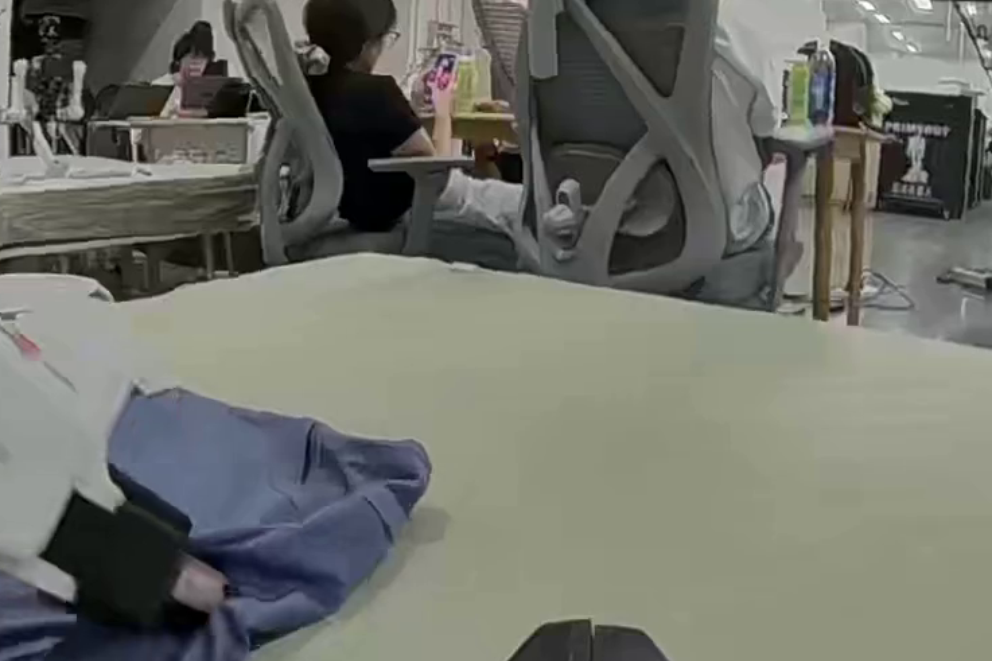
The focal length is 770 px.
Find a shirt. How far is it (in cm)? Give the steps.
Position in the image: (366, 115)
Edges: (356, 73), (394, 226)
Apparent span = √((394 − 356)² + (226 − 73)²) = 158 px
Physical span ≈ 35.3 cm
Distance = focal length × physical span / apparent span = 770 × 35.3 / 158 = 172.0 cm
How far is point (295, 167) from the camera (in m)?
1.66
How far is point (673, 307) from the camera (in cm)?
100.2
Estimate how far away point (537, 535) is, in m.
0.41
